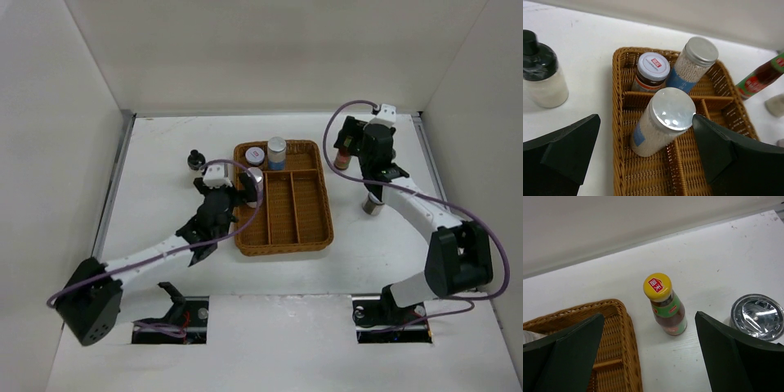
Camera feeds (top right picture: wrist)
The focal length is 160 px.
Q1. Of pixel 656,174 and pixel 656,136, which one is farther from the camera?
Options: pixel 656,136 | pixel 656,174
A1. pixel 656,174

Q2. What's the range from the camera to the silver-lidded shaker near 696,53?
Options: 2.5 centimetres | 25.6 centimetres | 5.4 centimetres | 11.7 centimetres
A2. 25.6 centimetres

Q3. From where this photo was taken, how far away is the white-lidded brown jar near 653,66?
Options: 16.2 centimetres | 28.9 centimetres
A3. 28.9 centimetres

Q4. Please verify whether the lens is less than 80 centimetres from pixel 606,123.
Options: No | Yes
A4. Yes

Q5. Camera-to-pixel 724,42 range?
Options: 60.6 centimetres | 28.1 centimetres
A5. 60.6 centimetres

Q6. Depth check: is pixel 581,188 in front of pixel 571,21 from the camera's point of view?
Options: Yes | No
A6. Yes

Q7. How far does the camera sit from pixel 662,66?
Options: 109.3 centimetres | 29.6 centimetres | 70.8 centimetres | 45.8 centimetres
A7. 29.6 centimetres

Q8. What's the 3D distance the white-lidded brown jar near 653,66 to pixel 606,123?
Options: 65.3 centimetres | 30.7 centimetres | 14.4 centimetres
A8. 14.4 centimetres

